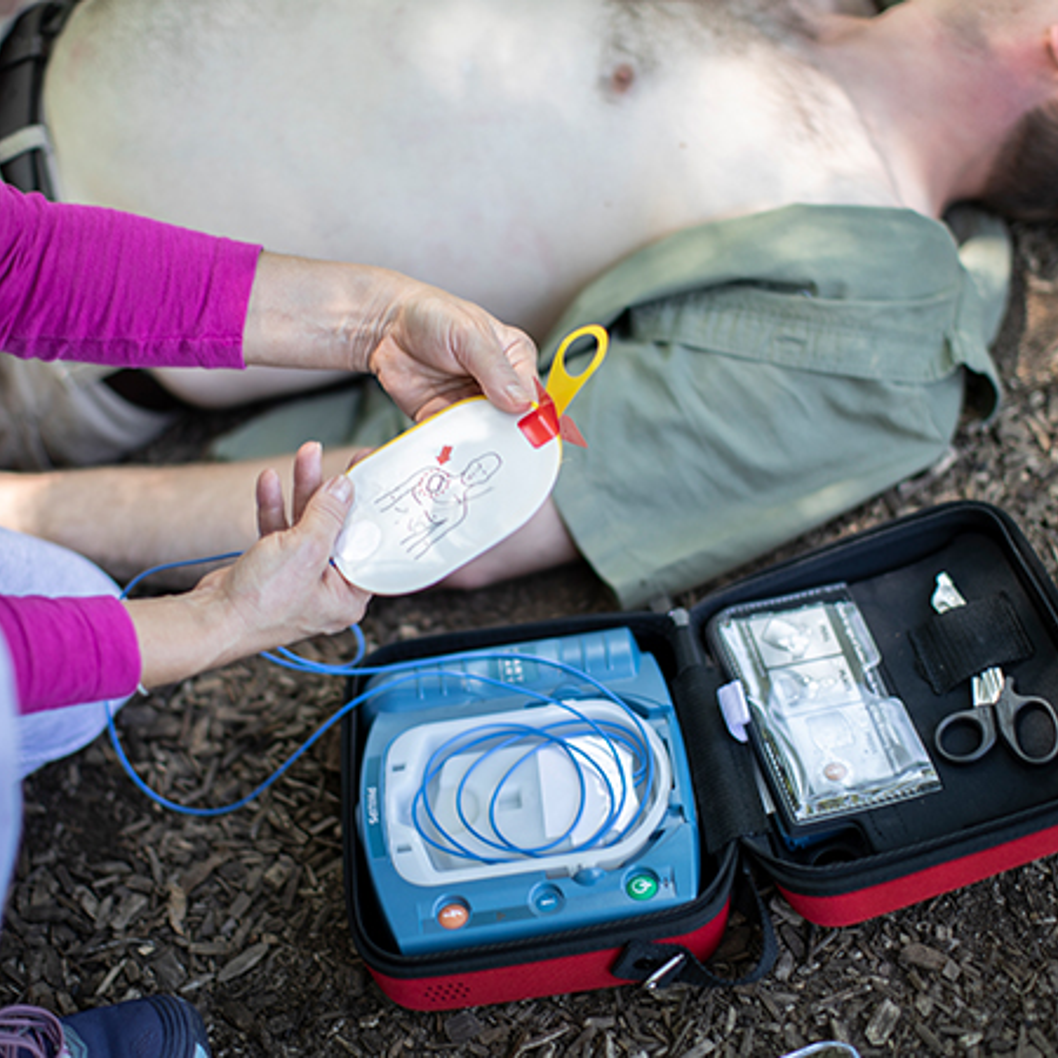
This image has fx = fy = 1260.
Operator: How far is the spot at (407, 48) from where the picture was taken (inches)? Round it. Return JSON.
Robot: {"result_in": 33}
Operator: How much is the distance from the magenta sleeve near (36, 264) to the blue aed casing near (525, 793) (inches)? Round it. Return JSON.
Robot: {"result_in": 15}
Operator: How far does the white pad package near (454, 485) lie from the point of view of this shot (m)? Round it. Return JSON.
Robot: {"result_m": 0.68}
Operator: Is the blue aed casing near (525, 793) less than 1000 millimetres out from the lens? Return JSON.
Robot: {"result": true}
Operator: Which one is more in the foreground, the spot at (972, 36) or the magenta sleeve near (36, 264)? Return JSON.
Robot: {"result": "magenta sleeve near (36, 264)"}
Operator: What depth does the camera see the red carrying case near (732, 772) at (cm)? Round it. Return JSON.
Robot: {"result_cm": 70}
